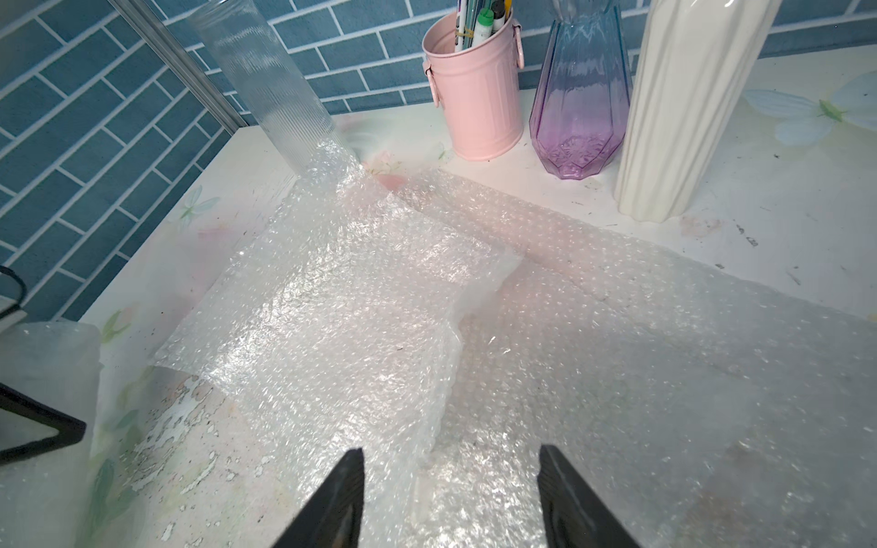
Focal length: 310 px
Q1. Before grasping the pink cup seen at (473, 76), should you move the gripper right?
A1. Yes

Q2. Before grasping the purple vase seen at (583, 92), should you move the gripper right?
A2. Yes

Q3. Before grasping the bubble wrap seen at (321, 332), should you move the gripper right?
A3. No

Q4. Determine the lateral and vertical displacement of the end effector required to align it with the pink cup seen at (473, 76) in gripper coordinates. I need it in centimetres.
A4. It's 2.8cm right and 12.2cm up in the gripper's frame.

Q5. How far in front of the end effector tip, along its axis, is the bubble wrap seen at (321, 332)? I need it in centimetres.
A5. Around 20.2cm to go.

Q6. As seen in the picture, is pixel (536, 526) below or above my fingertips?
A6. In the picture, pixel (536, 526) is below the fingertips.

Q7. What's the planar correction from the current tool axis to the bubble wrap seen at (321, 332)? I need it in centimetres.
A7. You'd move 12.8cm left and 9.8cm down.

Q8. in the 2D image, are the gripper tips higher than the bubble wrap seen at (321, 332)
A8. No.

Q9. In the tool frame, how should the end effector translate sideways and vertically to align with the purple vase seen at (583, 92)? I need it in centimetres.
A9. Shift 11.6cm right and 10.6cm up.

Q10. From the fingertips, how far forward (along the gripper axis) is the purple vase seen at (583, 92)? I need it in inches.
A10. 9.3in ahead.

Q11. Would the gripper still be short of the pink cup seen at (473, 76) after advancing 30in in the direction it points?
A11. No

